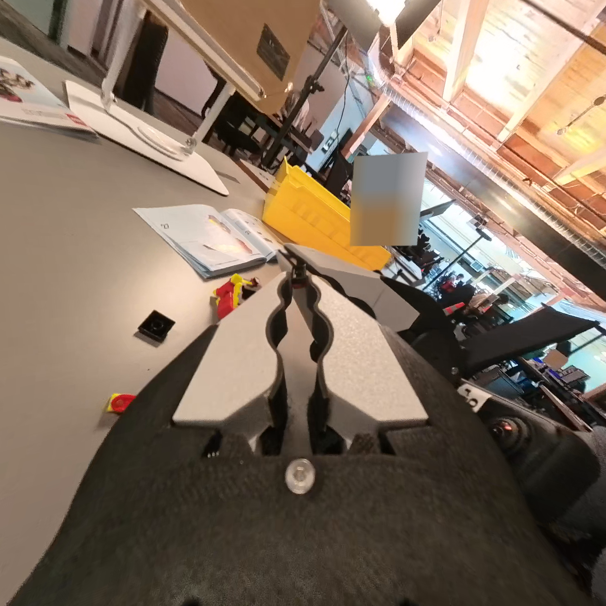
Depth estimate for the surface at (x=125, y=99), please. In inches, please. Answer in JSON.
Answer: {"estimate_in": 86}
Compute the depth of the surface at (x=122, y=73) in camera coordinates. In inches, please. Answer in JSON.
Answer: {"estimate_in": 83}
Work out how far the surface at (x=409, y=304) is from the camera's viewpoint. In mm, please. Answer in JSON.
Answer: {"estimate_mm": 175}
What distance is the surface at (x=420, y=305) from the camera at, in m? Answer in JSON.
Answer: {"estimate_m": 0.18}
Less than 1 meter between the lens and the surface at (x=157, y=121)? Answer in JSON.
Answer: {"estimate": true}
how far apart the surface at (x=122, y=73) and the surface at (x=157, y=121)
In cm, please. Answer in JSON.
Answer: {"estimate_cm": 249}
